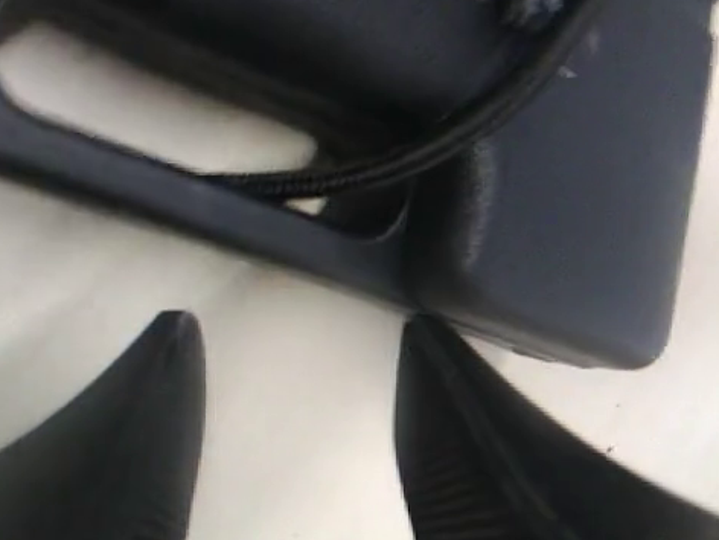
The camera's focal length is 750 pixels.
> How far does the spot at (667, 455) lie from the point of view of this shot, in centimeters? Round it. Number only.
31
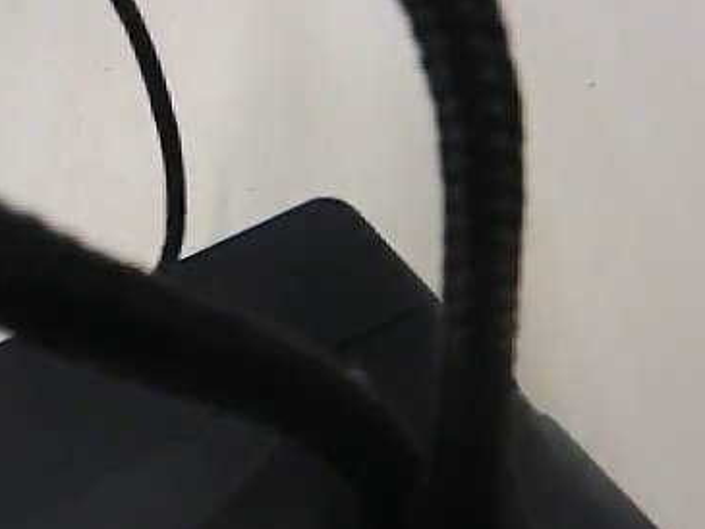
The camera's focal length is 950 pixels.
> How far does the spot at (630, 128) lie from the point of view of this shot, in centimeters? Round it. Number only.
43
